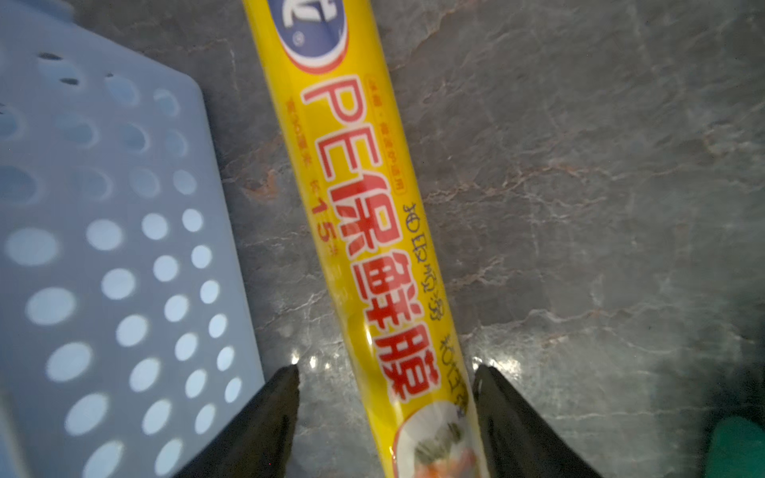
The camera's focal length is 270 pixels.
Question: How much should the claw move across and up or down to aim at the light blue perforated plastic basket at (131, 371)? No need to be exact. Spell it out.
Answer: Left eight centimetres; up one centimetre.

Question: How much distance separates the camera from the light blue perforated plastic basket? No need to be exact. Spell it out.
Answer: Eight centimetres.

